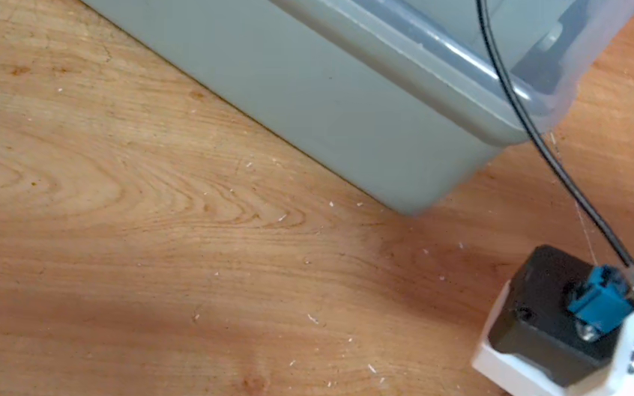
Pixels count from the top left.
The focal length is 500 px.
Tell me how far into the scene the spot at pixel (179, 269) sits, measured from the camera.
Approx. 25.3 centimeters.
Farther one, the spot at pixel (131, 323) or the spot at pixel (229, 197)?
The spot at pixel (229, 197).
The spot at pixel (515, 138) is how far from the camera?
Approx. 22.4 centimeters.
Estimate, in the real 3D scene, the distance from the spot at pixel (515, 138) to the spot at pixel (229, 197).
Approx. 14.8 centimeters.
